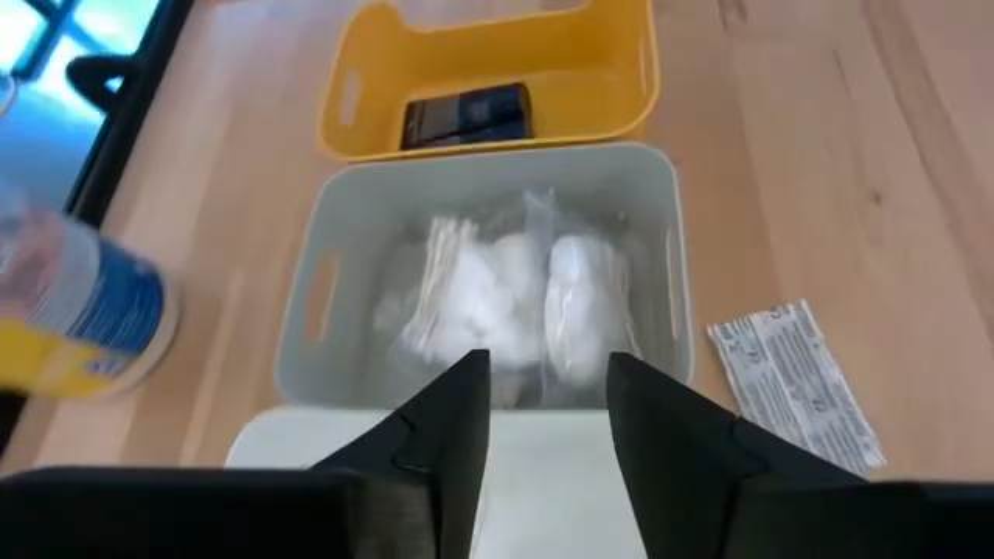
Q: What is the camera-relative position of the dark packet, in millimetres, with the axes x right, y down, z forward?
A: (-28, -123, 366)
